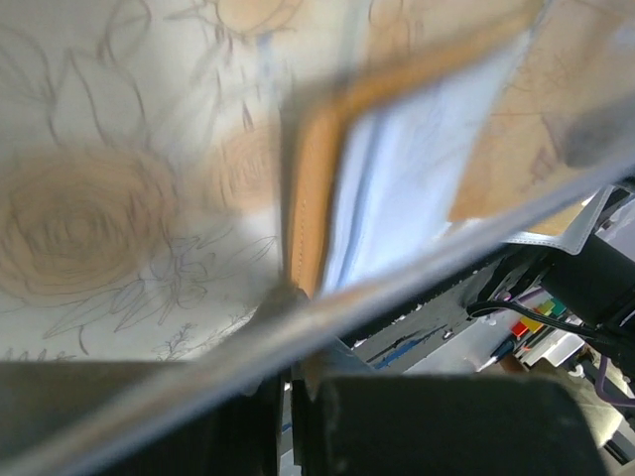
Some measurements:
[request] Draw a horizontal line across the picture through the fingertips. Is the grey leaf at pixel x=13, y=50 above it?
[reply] yes
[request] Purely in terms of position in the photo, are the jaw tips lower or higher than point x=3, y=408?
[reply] higher
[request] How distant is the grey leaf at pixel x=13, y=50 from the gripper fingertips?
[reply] 0.108 m
